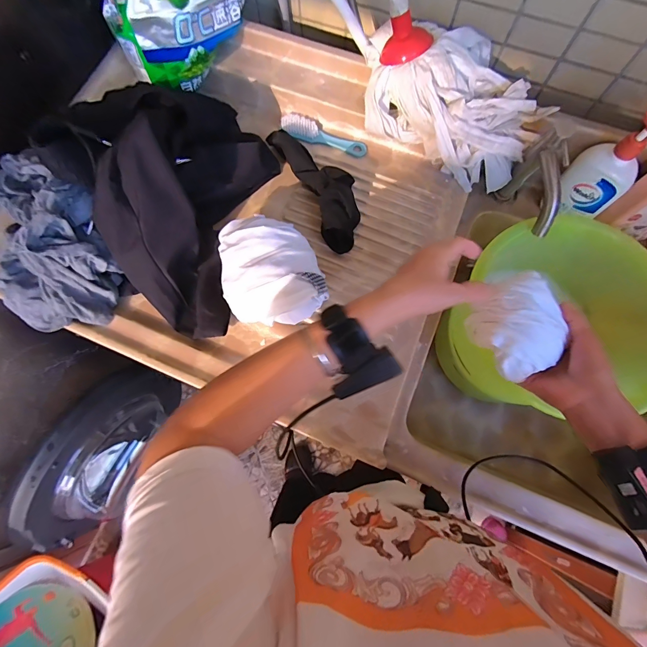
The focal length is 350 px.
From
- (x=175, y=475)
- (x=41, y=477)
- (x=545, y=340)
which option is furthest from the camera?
(x=41, y=477)

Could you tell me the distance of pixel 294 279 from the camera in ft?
1.464

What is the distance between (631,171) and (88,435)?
1.123m

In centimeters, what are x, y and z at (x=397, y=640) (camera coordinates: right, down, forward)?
(4.0, 17.1, 18.8)

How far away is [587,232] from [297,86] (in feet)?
1.835

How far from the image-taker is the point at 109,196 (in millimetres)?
446

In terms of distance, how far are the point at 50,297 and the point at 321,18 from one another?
725mm

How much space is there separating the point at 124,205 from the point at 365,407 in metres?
0.416

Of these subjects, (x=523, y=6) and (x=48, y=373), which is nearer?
(x=523, y=6)

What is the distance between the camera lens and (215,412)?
281mm

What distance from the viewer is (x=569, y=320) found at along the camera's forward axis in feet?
1.358

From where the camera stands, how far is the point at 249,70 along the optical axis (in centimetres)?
64.2

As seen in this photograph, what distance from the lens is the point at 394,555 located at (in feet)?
0.879

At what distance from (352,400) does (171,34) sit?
2.056 feet

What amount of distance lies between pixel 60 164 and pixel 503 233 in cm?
66.4

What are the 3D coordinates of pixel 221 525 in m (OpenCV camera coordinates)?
(-0.064, 0.126, 0.219)

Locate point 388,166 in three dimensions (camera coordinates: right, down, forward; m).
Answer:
(0.118, -0.283, 0.631)

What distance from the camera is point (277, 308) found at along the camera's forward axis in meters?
0.451

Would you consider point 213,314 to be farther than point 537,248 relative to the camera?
No

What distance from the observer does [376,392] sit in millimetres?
489

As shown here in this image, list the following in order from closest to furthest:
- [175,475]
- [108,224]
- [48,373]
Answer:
[175,475], [108,224], [48,373]

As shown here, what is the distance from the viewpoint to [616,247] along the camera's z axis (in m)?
0.567

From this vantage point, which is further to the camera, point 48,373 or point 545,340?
point 48,373
